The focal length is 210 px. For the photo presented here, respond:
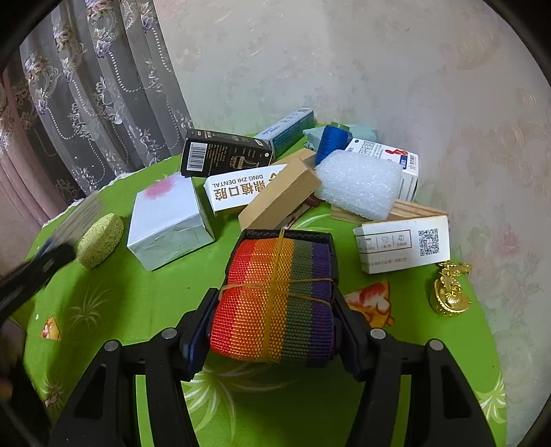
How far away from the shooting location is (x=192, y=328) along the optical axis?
75 millimetres

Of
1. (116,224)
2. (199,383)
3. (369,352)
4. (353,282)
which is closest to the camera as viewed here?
(369,352)

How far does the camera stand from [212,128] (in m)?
0.305

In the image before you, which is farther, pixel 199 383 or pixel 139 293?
pixel 139 293

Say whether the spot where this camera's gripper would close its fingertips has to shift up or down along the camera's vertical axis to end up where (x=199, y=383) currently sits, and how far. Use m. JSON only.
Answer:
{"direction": "down", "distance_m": 0.050}

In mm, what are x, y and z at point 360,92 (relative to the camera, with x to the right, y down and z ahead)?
(104, -171, 197)

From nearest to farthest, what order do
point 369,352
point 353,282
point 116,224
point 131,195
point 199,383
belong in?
point 369,352, point 199,383, point 353,282, point 116,224, point 131,195

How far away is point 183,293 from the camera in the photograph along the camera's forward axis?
143mm

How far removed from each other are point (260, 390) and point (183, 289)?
90mm

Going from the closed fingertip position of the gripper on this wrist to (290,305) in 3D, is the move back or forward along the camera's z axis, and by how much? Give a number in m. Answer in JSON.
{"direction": "back", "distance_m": 0.045}

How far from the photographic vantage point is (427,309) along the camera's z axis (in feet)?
0.343

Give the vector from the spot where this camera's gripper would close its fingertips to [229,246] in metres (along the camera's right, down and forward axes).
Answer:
(-0.035, -0.028, 0.037)

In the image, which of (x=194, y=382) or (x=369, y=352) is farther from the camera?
(x=194, y=382)

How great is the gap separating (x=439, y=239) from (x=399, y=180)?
5.4 cm

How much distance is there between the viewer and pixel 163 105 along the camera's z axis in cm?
53.1

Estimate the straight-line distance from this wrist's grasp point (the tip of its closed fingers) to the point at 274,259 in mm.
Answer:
39

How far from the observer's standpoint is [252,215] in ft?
0.493

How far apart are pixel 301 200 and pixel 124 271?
0.573ft

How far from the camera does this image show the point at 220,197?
0.521 ft

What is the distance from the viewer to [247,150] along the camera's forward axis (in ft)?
0.641

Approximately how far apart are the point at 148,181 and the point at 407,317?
0.355 m

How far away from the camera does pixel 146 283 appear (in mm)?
154

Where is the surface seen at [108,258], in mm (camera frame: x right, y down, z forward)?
(-183, 25, 185)

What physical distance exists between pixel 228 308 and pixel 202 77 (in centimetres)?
31.5

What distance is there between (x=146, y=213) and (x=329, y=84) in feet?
1.003

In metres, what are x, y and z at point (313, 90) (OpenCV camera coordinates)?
(0.061, -0.223, 0.271)

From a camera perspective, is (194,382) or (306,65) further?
(306,65)
